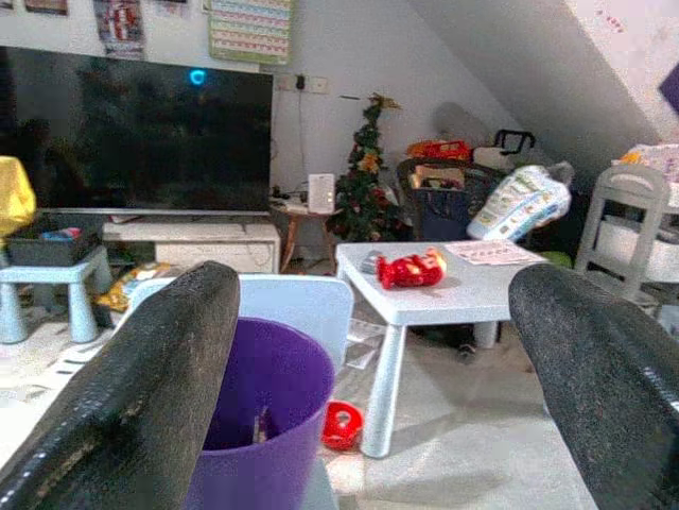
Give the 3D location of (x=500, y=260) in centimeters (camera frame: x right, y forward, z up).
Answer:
(53.4, 144.1, -3.6)

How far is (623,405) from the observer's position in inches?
2.51

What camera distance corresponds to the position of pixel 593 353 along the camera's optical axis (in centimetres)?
7.0

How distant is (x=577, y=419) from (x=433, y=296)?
107.4cm

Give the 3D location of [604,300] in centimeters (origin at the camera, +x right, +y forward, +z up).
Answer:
(4.6, 7.5, -0.9)

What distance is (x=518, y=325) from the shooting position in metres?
0.102

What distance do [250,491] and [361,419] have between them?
836 mm

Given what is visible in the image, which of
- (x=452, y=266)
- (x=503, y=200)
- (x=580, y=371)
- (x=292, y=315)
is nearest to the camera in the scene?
(x=580, y=371)

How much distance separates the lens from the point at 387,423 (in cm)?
115.3

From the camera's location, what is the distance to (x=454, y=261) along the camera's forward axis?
1407 mm

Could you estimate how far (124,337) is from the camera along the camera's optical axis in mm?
66

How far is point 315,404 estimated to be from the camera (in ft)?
2.001

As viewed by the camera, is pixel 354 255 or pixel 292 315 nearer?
pixel 292 315

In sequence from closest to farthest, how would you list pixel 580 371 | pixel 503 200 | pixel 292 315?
pixel 580 371 < pixel 292 315 < pixel 503 200

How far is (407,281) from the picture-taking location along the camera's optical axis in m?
1.140

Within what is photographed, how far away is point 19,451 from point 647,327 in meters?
0.091

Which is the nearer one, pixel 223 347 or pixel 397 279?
pixel 223 347

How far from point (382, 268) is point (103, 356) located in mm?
1110

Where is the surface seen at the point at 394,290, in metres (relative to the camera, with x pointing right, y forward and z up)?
(0.142, 1.141, -0.107)

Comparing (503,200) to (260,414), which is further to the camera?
(503,200)

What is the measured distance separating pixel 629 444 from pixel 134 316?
0.079 meters

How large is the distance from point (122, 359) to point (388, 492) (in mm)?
1190

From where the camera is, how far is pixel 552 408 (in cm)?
8.6
